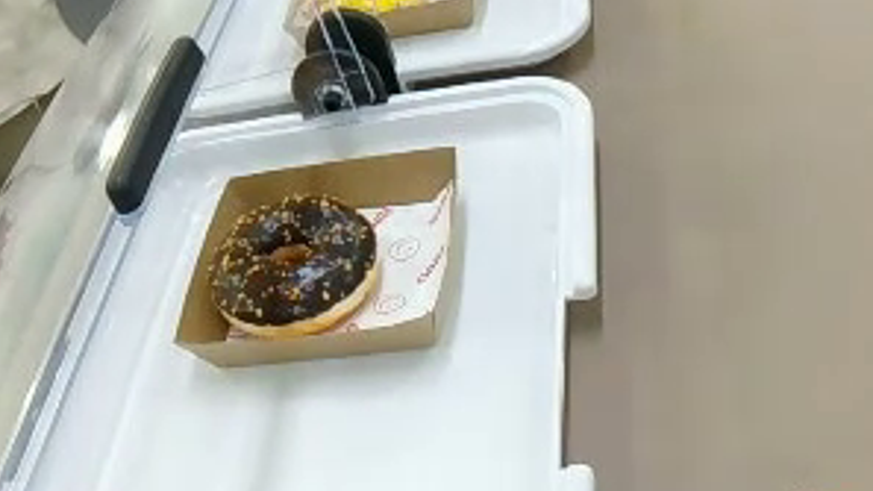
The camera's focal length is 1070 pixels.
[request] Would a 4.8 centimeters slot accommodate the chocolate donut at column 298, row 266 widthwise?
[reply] No.
